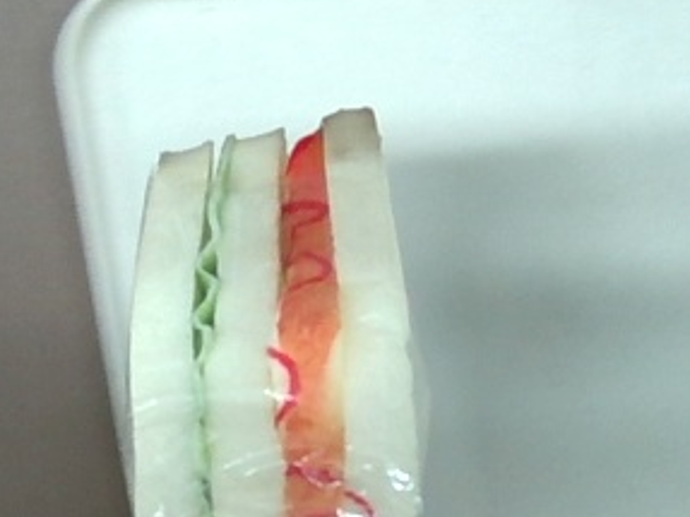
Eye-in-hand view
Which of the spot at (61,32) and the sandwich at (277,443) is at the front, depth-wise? The sandwich at (277,443).
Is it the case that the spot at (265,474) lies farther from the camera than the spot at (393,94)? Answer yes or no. No.
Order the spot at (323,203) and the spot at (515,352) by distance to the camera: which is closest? The spot at (323,203).
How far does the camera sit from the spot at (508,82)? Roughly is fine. About 14 inches.
